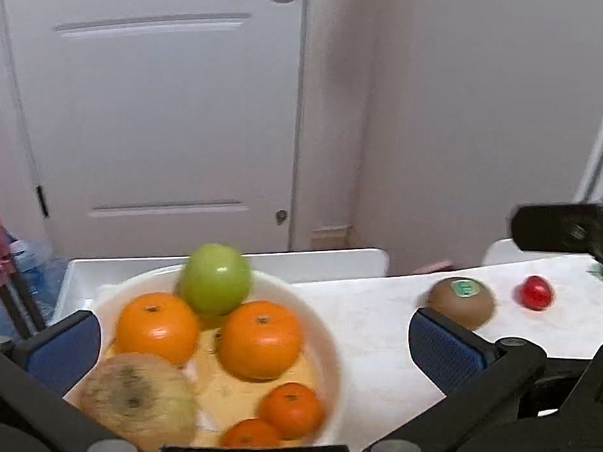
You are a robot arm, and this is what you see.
| camera range to the green apple at (216, 274) | 12.9 inches. |
| width of the green apple at (216, 274) in scene | 2.0 inches. |
| the green sticker distance from viewpoint | 14.0 inches. |
| the green sticker at (462, 288) to the small red tomato at (535, 294) dist | 3.4 inches. |
